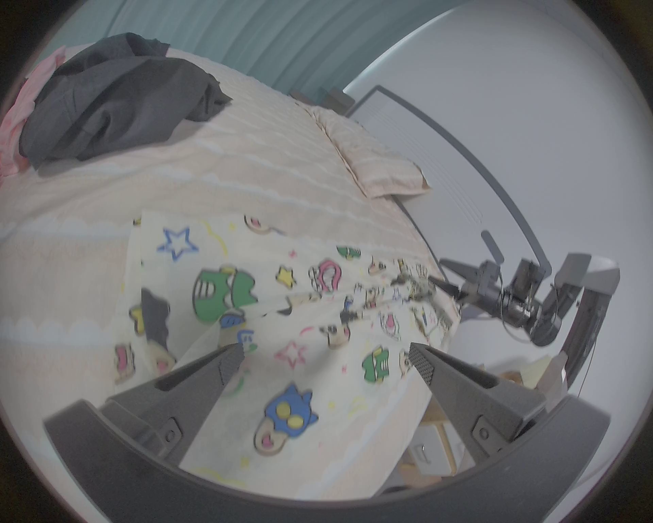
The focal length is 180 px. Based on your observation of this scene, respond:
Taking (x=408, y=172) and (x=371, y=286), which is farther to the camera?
(x=408, y=172)

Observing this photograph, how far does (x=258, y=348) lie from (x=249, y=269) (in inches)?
2.40

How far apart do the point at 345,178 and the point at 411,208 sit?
18.94 inches

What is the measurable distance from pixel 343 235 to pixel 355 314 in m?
0.151

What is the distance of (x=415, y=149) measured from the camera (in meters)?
0.767

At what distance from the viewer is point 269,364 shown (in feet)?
0.365

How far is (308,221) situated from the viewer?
252 millimetres

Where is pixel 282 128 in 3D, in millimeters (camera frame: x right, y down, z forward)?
(-115, -352, 394)

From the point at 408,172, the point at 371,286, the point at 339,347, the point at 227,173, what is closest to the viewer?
the point at 339,347

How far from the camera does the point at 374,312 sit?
219 mm

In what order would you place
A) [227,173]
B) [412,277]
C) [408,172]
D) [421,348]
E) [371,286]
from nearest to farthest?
1. [421,348]
2. [227,173]
3. [371,286]
4. [412,277]
5. [408,172]

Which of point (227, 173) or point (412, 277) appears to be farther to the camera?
point (412, 277)

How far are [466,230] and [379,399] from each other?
778mm

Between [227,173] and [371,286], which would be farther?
[371,286]

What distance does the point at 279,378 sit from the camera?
110 mm

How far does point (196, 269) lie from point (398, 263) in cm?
38.6

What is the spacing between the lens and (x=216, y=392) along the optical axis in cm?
6.2

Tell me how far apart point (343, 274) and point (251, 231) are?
0.119m

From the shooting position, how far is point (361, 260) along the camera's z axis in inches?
10.01

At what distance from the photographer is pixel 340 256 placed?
8.96 inches

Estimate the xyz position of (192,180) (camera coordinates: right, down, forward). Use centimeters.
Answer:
(-14.0, -8.4, 14.8)

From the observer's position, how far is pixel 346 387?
14.3 cm

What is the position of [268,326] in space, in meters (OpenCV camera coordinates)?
(-0.042, 0.047, 0.121)
